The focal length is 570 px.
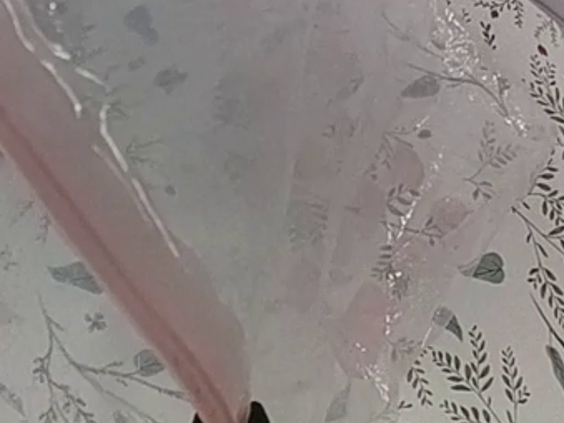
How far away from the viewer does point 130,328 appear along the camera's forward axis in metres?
0.286

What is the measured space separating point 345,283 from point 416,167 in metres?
0.083

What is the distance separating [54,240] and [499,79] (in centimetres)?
29.7

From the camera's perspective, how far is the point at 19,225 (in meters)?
0.291

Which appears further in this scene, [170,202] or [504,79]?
[504,79]

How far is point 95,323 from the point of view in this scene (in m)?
0.284

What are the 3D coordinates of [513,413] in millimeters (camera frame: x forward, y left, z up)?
(298, -134, -119)

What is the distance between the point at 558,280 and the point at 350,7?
0.721ft

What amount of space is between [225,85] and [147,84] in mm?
46

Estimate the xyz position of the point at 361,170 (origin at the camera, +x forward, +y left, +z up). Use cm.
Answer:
(32.5, -4.6, 2.3)

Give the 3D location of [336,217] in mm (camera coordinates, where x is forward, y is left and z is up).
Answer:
(315, -30, -3)

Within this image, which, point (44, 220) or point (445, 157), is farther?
point (445, 157)

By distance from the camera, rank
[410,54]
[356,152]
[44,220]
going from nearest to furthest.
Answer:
[44,220] < [356,152] < [410,54]

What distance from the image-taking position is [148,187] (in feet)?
1.003

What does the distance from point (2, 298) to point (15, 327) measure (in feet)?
0.057

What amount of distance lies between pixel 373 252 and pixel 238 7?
171mm

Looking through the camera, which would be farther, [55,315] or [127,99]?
[127,99]

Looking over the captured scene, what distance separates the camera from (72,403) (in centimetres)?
27.1

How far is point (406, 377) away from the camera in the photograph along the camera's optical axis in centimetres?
29.8

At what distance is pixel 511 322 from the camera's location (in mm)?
313

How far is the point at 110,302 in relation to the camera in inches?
11.03

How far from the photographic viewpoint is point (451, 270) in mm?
317

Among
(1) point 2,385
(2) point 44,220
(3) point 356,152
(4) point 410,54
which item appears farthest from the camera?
(4) point 410,54
